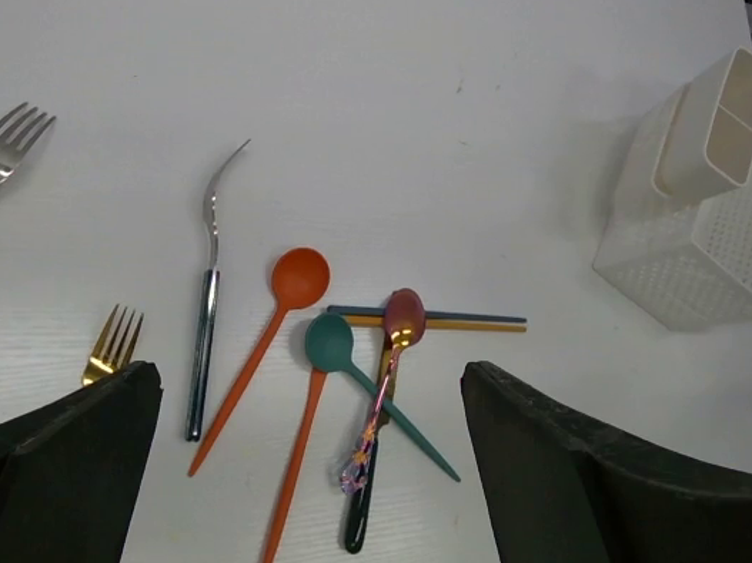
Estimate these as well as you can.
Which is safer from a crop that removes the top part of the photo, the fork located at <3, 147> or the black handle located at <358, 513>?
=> The black handle.
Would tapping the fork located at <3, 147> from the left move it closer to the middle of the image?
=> Yes.
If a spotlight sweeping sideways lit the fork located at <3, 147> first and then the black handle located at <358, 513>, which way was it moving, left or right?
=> Right.
